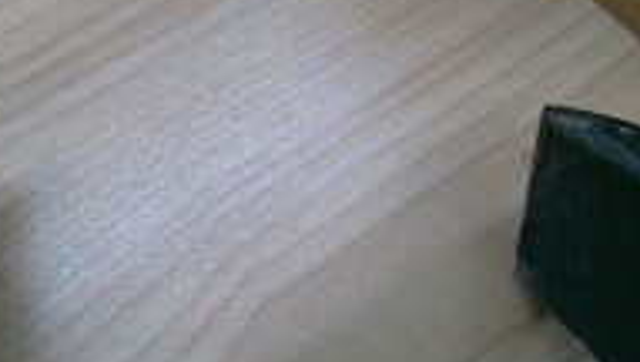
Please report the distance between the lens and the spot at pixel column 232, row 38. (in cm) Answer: From the lens, the spot at pixel column 232, row 38 is about 11.7 centimeters away.
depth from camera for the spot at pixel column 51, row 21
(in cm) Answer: The z-distance from the camera to the spot at pixel column 51, row 21 is 11.3 centimeters.
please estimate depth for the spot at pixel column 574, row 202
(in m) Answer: Relative to the camera, the spot at pixel column 574, row 202 sits at a depth of 0.087 meters.
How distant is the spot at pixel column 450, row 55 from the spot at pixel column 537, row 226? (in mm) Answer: The Euclidean distance from the spot at pixel column 537, row 226 to the spot at pixel column 450, row 55 measures 38 millimeters.
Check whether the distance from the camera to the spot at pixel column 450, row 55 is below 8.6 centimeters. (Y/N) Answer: N
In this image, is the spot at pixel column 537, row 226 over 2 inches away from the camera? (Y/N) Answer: Y
